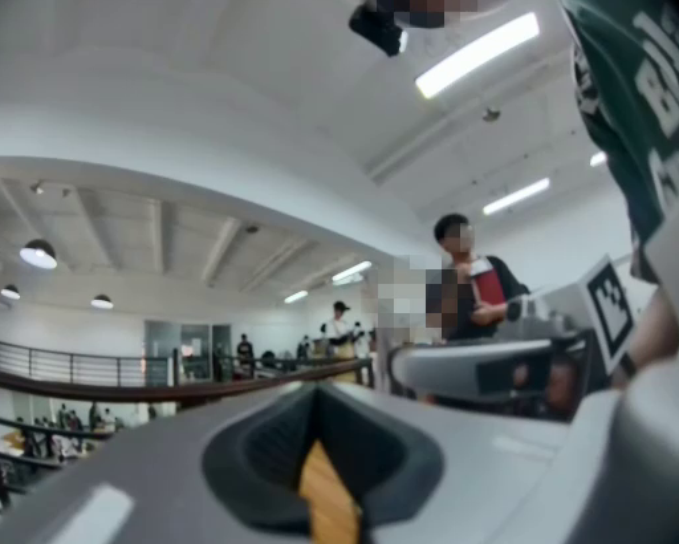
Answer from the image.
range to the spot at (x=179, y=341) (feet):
15.5
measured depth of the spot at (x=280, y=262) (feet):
15.7
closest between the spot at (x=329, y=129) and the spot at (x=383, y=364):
spot at (x=383, y=364)
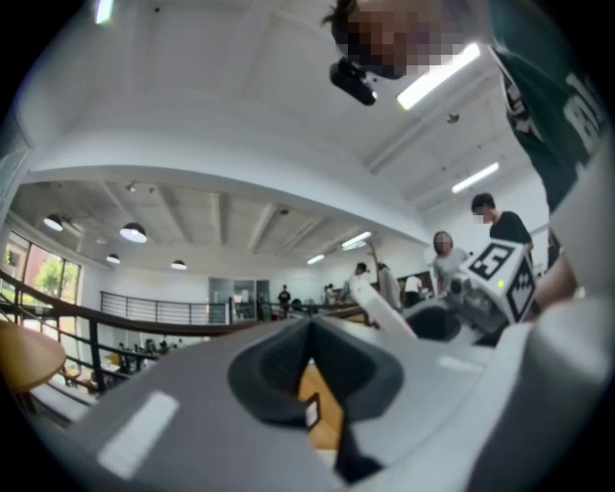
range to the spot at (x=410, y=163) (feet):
8.6
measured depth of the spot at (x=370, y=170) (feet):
8.7
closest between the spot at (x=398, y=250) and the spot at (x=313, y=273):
spot at (x=398, y=250)
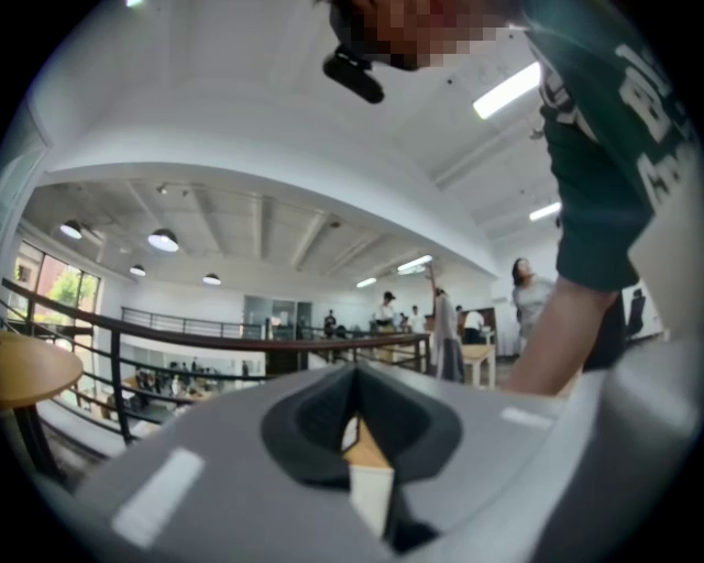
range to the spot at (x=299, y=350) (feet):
3.1
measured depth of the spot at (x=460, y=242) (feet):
8.1
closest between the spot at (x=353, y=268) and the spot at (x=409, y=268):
spot at (x=409, y=268)
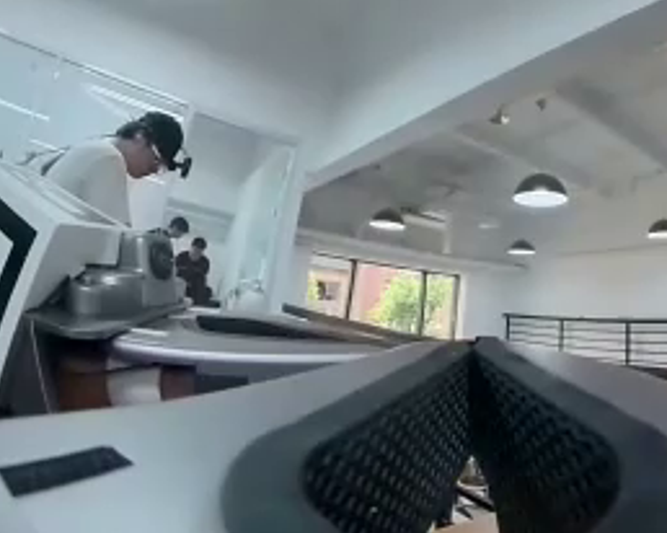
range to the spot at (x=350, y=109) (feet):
9.8
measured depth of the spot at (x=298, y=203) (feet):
11.5
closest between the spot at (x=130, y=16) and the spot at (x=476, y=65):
spot at (x=476, y=65)
